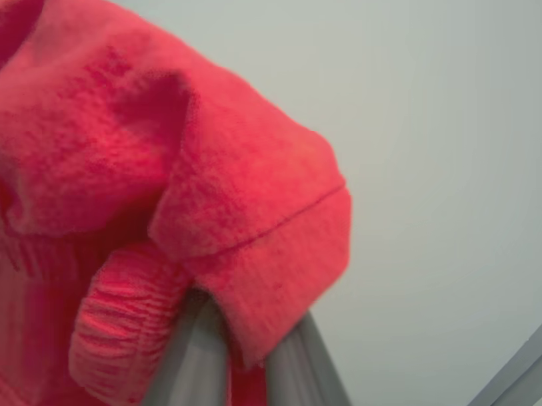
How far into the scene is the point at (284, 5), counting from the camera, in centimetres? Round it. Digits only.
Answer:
51
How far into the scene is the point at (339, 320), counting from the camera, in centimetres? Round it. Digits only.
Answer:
64
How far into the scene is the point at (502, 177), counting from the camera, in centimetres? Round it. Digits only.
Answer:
51
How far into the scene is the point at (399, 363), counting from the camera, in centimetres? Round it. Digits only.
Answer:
62
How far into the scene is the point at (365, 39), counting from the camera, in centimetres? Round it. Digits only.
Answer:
49
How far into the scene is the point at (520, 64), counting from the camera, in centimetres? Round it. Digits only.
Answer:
46
